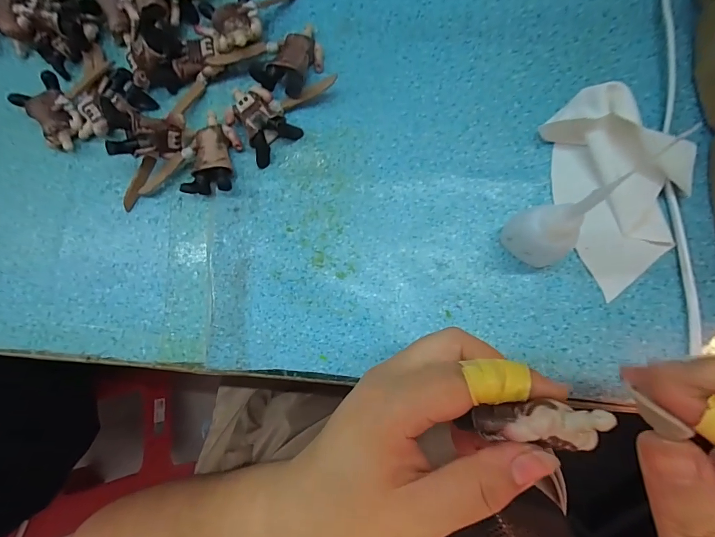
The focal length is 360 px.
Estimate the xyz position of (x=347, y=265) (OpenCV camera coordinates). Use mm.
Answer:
(-7, -2, 243)

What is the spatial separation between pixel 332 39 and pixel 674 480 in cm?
30.9

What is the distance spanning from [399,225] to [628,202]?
0.454ft

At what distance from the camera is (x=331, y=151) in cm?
25.6

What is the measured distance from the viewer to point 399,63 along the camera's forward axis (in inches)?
10.23

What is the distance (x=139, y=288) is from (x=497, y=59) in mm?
302

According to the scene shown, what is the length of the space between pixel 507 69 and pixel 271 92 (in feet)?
0.544

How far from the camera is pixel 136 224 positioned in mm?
268

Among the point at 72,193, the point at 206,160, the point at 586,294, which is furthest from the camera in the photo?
the point at 72,193

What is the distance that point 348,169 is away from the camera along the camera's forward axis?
253mm

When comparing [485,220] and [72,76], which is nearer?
[485,220]

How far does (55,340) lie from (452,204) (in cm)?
30.1

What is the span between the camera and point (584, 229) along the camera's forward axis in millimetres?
224

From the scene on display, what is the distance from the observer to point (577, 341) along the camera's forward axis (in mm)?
217

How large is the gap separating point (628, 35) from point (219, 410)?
0.517 meters

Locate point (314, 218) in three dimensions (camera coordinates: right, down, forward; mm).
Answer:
(-30, -35, 252)

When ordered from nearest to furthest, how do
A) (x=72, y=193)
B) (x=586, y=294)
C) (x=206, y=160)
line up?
1. (x=586, y=294)
2. (x=206, y=160)
3. (x=72, y=193)

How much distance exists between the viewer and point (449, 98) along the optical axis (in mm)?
251

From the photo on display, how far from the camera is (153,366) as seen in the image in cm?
25.2

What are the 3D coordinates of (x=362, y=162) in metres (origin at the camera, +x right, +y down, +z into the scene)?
(0.004, -0.075, 0.253)

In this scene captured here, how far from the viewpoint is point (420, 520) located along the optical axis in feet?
0.443

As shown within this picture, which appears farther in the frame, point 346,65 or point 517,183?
point 346,65

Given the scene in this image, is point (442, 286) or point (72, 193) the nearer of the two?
point (442, 286)
